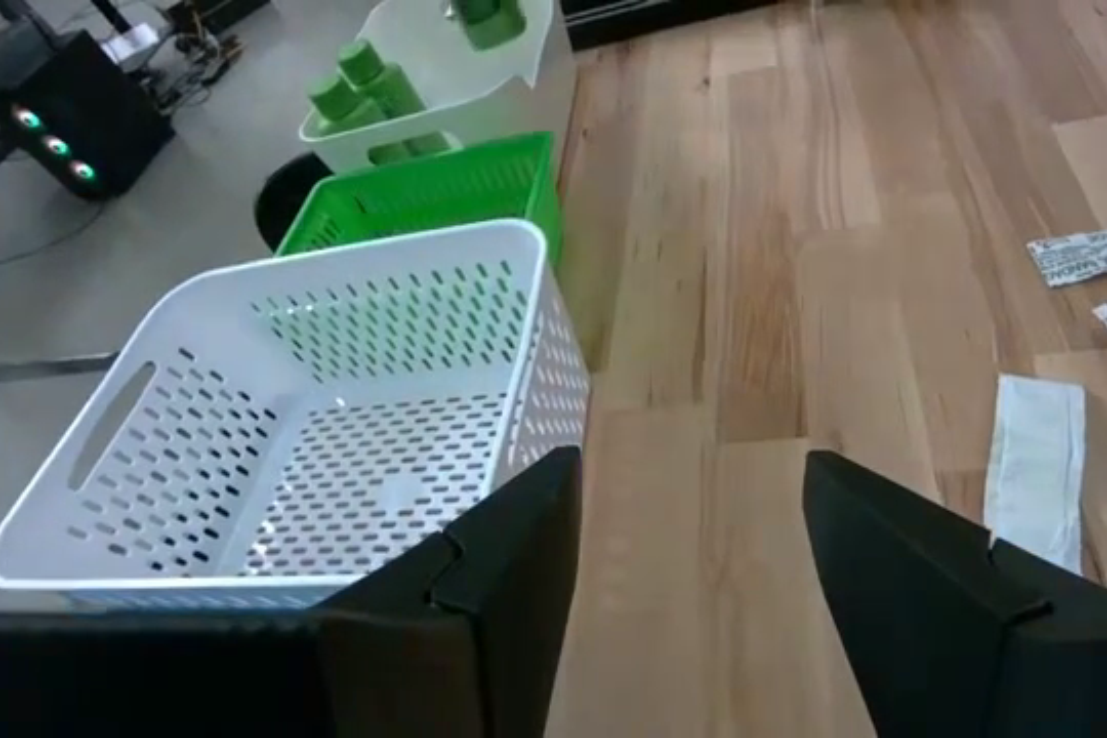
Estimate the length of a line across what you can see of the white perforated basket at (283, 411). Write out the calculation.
Physical size ≈ 21.1 cm
Opposite edges: (36, 475), (585, 379)
Apparent size = √((585 - 36)² + (475 - 379)²) = 557 px
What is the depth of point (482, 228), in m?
0.264
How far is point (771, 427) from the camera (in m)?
0.275
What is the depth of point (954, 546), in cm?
7.1
